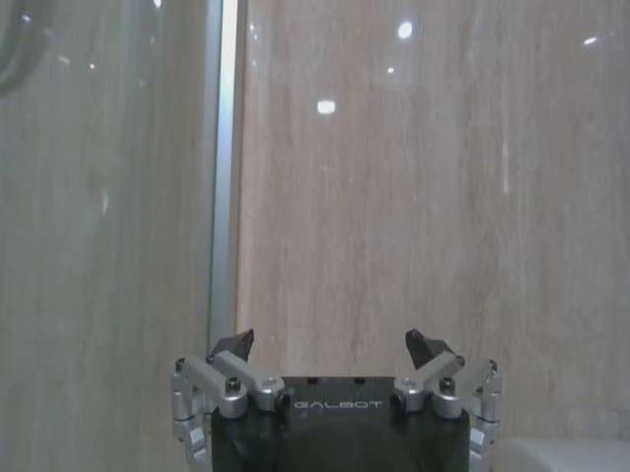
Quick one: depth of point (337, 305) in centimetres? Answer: around 48.0cm
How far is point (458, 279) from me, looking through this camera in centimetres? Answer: around 48.0cm
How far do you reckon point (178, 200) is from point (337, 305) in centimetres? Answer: around 25.7cm
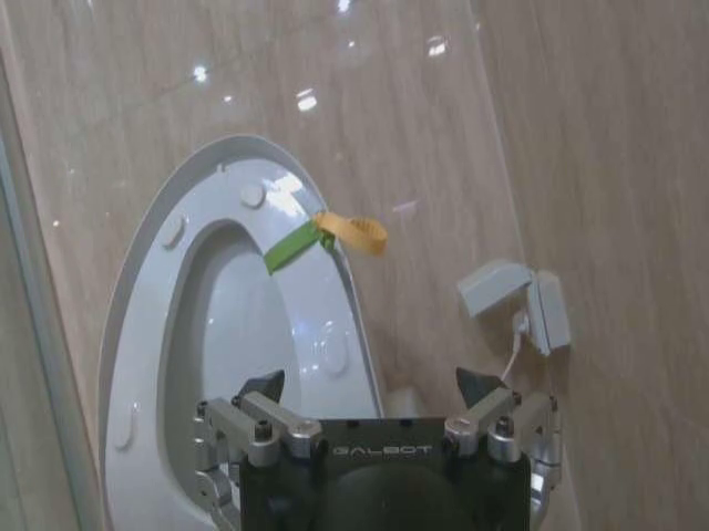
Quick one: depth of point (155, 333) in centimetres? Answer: around 48.4cm
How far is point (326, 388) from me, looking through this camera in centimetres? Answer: around 36.0cm
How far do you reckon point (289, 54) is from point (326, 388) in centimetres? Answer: around 56.1cm
